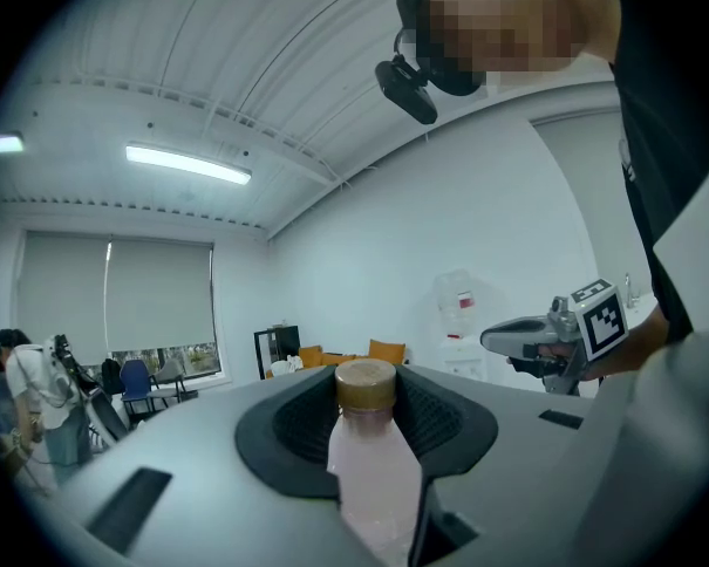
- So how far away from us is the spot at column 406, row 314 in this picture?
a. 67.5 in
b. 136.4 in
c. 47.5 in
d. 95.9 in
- a
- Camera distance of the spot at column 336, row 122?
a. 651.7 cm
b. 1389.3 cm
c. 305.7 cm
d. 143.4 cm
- d
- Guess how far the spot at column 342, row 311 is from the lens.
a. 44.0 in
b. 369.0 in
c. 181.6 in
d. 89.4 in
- d
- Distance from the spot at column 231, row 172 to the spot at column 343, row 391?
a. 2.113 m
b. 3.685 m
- a
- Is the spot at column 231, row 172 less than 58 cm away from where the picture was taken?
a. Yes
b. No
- b
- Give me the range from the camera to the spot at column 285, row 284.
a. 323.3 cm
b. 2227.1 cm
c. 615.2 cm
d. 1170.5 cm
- a
